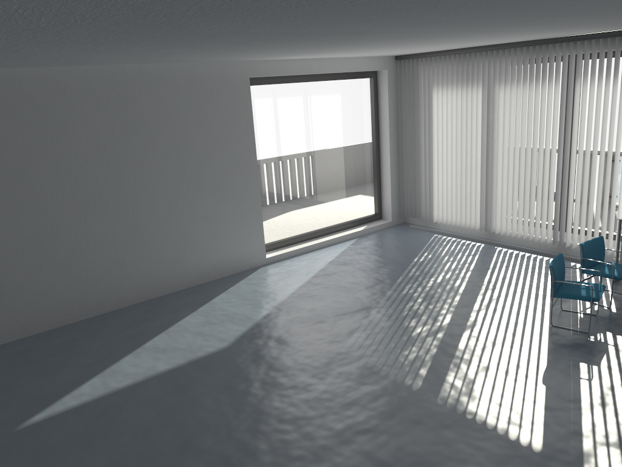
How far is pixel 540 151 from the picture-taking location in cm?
820

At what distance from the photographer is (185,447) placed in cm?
441

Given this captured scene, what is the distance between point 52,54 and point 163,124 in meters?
2.62

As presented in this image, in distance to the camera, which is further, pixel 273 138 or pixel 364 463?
pixel 273 138

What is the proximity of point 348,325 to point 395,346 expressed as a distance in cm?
77

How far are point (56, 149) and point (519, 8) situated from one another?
17.7ft

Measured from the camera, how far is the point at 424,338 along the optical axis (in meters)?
5.97

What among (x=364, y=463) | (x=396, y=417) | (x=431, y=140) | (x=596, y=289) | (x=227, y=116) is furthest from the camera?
(x=431, y=140)

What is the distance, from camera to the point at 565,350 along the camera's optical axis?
5.51 metres

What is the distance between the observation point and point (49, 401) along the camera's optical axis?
524 cm

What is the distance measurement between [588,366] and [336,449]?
2664 mm

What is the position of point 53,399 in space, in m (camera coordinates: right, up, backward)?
(-2.51, -1.62, -5.26)

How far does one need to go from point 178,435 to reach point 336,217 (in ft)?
20.1

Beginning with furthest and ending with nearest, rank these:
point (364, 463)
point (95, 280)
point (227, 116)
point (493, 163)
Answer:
point (493, 163), point (227, 116), point (95, 280), point (364, 463)

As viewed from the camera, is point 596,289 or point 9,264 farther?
point 9,264

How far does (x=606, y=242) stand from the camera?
26.7ft

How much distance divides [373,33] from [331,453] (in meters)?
3.62

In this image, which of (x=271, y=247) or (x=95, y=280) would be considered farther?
(x=271, y=247)

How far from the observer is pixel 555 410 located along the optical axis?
4553 millimetres

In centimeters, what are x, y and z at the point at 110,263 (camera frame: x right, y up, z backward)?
(-270, -40, -724)

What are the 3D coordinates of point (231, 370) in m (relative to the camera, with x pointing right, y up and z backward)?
(-0.82, -1.42, -5.58)

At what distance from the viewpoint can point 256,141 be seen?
28.7ft

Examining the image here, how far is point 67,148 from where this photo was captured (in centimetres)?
667
